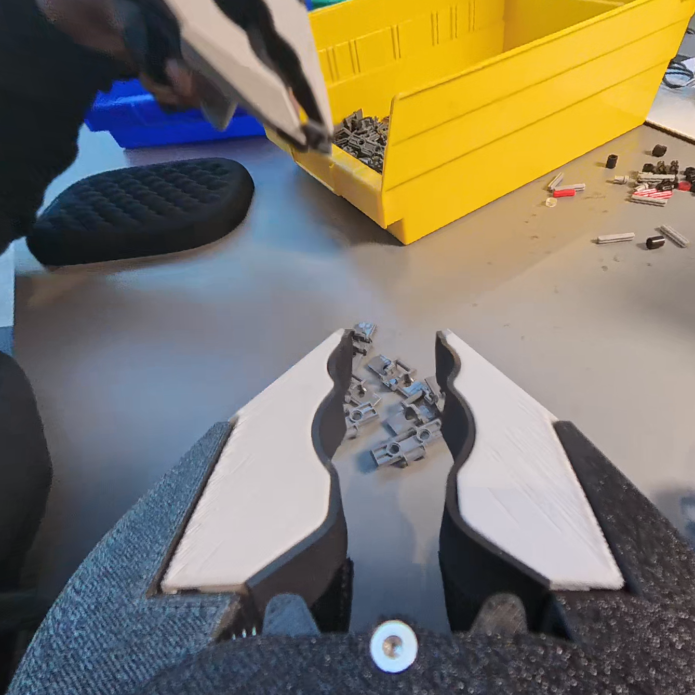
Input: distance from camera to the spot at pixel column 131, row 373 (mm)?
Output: 279
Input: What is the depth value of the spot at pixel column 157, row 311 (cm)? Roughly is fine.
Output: 32
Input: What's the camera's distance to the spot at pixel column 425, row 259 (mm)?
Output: 296
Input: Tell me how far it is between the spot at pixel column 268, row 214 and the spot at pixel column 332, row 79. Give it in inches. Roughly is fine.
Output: 6
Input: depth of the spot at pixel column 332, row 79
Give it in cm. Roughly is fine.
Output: 40
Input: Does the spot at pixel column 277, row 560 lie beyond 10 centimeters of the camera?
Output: no
